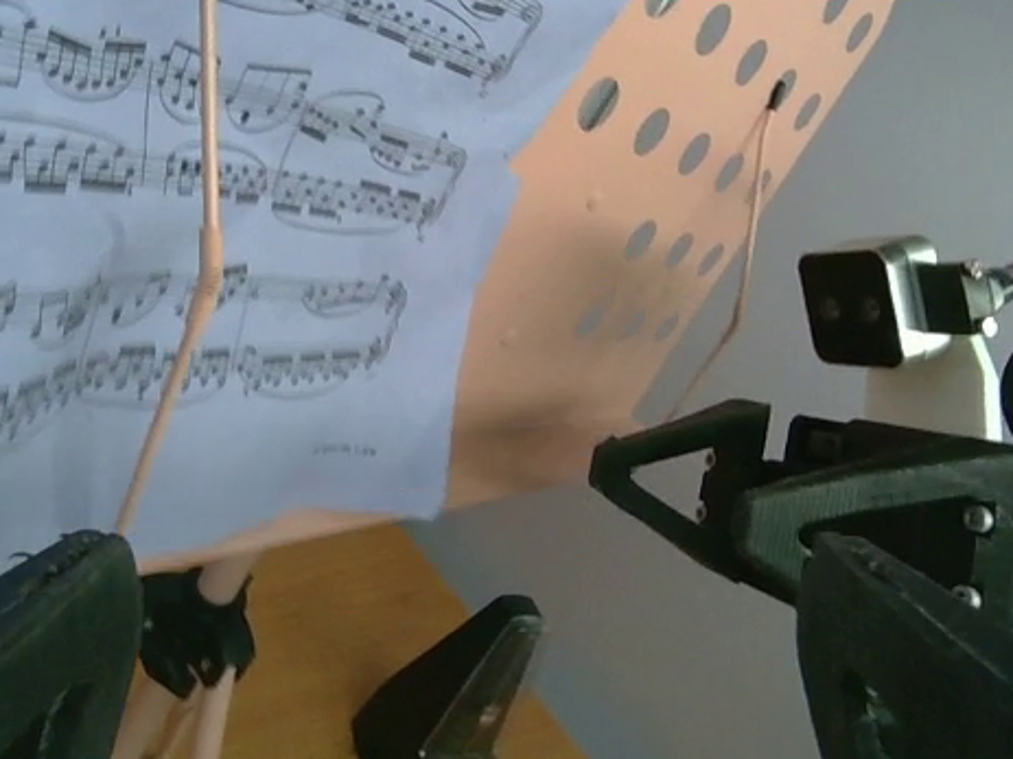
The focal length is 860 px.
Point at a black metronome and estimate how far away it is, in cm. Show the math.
Location: (427, 731)
Opposite edges: (388, 680), (504, 719)
Size in the image = √((504 - 388)² + (719 - 680)²) = 122 px
Actual size ≈ 10.5 cm
Distance from the camera = focal length × actual size / size in the image = 860 × 10.5 / 122 = 74.0 cm
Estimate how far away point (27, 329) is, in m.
0.154
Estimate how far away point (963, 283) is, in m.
0.267
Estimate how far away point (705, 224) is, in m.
0.411
